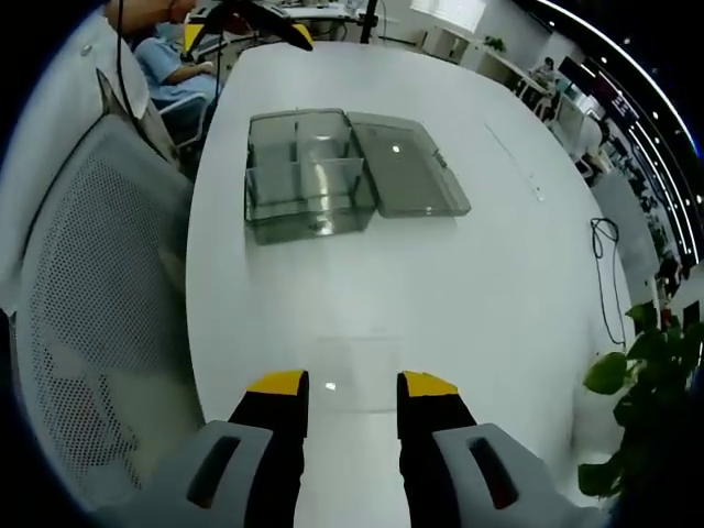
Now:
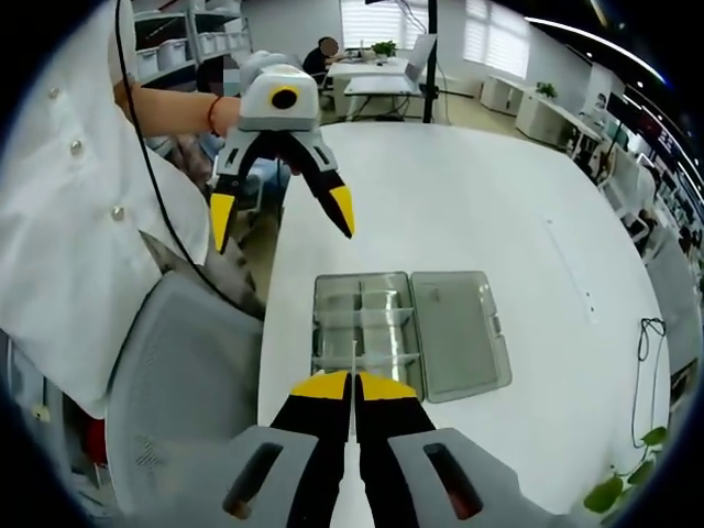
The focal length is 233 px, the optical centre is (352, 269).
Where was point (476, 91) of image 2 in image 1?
[419, 39]
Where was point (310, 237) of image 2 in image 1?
[244, 109]
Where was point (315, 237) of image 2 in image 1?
[249, 108]
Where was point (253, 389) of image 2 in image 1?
[178, 254]
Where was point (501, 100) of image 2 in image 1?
[444, 49]
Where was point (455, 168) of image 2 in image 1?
[389, 70]
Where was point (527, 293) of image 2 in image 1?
[467, 156]
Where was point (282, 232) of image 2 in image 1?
[216, 111]
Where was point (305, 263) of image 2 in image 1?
[238, 126]
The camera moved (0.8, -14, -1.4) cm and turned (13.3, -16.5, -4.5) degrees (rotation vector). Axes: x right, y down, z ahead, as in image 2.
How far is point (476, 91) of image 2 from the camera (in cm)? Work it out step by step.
Match in image 1: (419, 39)
Lens distortion: too large to triangulate
Estimated depth ≈ 316.0 cm
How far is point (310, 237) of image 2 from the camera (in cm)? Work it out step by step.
Match in image 1: (244, 109)
Lens distortion: too large to triangulate
Estimated depth ≈ 38.9 cm
